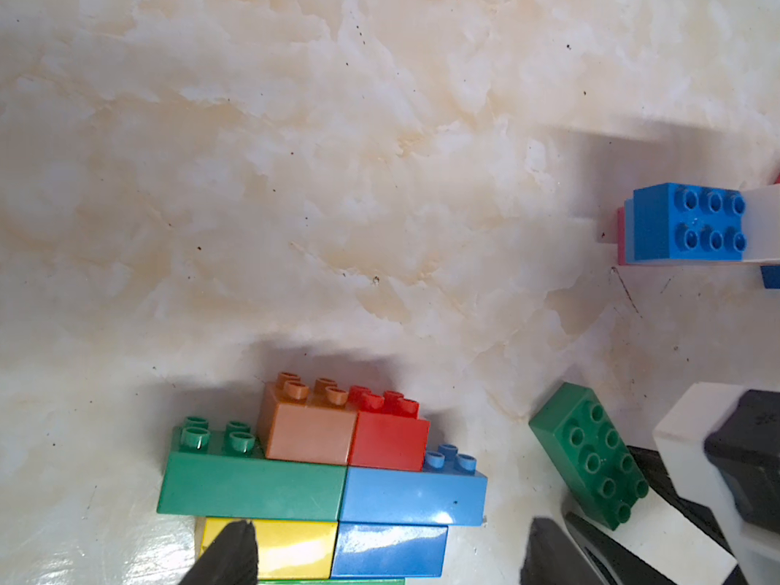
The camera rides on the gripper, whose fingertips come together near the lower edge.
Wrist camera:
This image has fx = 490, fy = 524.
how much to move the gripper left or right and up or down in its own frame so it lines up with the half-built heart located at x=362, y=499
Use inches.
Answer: 0.3 in left, 2.5 in down
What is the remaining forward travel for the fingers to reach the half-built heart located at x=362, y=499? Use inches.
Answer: 2.6 in
